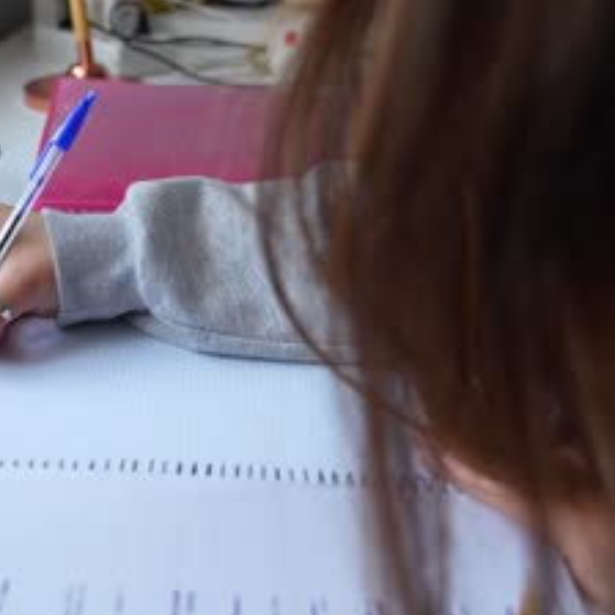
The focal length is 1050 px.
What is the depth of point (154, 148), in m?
0.706
